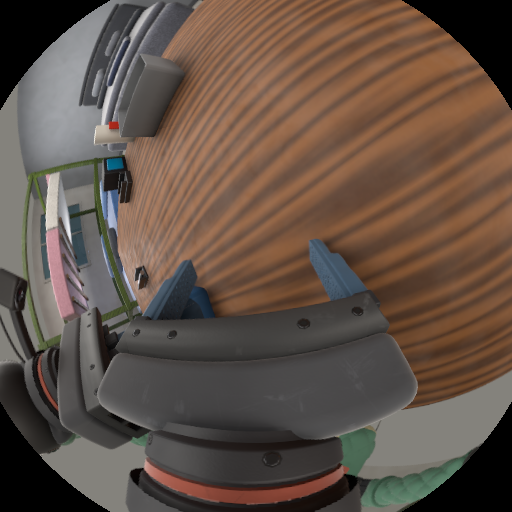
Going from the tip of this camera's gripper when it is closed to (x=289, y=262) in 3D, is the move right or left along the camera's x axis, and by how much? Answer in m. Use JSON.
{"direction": "right", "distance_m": 0.038}

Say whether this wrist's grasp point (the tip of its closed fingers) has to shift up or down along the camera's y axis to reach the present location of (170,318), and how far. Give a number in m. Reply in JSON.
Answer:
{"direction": "down", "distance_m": 0.038}

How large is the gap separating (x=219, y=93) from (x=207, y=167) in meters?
0.11

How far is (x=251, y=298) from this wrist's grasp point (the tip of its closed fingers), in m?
0.09

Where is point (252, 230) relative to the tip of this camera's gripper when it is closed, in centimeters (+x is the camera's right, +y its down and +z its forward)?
(0.1, -3.1, 3.9)

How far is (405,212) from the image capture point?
3.75 inches

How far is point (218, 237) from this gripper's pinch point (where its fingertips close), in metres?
0.09

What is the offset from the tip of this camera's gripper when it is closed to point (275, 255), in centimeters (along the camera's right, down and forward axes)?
(2.5, -0.4, 2.9)

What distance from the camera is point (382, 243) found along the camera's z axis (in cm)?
11.4

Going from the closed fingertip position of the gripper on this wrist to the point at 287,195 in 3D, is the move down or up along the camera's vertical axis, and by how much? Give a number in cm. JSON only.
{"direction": "up", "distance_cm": 5.8}

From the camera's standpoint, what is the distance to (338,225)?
0.437 feet

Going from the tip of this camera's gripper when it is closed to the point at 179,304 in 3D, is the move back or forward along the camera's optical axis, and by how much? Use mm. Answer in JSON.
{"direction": "back", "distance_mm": 36}

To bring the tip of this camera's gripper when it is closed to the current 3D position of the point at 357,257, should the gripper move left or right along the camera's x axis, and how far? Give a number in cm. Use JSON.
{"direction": "right", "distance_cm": 8.9}

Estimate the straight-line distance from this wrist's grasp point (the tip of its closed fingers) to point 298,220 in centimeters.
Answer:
5.6

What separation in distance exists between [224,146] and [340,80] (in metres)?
0.14

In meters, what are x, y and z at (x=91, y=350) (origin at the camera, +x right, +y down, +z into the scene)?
(-0.108, 0.062, 0.068)

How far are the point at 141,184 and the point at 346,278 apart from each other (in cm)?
49.7

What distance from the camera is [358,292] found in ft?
0.25

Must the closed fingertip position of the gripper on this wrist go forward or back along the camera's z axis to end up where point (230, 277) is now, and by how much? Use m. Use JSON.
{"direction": "forward", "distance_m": 0.086}

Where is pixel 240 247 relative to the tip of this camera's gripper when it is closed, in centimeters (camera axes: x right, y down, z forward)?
(-1.3, -1.3, 5.7)
